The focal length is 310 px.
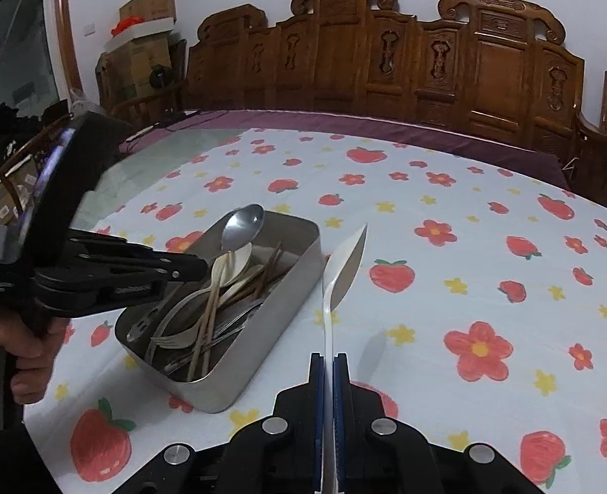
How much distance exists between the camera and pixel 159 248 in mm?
422

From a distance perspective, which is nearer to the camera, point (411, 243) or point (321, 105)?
point (411, 243)

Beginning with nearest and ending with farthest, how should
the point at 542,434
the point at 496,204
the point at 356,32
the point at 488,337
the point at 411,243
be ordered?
the point at 542,434, the point at 488,337, the point at 411,243, the point at 496,204, the point at 356,32

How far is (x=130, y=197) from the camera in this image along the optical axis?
1.946 ft

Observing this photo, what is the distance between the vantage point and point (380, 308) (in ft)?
0.97

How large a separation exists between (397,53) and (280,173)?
3.199 ft

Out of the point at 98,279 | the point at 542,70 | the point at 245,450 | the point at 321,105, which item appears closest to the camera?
the point at 245,450

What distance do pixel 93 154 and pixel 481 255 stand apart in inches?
15.46

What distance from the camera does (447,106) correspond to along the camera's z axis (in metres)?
1.07

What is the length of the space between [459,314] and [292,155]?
47.4 centimetres

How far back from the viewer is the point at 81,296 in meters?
0.13

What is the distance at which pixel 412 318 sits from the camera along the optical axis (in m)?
0.28

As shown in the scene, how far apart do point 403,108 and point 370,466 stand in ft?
4.42

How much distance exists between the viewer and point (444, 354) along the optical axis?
24.6 centimetres

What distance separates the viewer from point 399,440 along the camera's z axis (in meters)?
0.07

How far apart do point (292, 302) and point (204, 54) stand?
1934 mm

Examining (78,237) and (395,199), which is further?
(395,199)

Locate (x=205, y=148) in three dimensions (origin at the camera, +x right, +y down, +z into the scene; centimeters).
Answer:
(-25.3, -25.6, 75.6)

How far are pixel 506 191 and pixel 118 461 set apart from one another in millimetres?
657

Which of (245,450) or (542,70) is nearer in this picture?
(245,450)

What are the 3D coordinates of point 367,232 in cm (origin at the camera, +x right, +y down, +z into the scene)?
(8.2, -1.9, 39.7)

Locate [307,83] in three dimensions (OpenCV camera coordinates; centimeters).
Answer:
(0.4, -79.1, 137.1)

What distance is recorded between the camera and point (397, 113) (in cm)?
119.9
